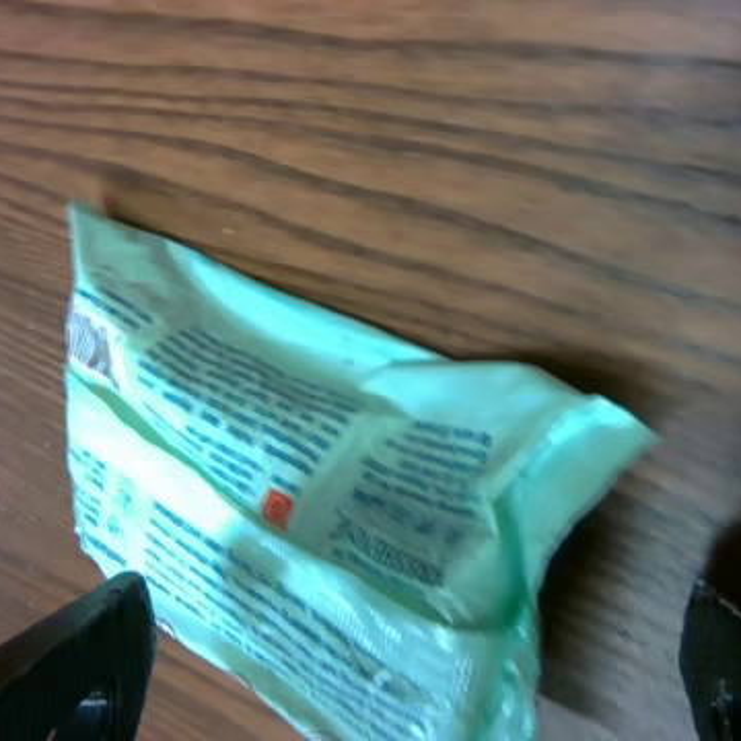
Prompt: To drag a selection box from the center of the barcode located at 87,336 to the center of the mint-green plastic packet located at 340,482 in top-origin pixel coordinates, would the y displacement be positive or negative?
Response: Positive.

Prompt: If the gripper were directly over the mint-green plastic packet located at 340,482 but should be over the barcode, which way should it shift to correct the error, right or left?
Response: Left.

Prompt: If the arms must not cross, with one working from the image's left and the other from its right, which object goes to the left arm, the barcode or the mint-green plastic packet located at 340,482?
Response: The barcode.

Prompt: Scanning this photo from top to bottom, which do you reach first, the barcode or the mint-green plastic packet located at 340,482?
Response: The barcode.

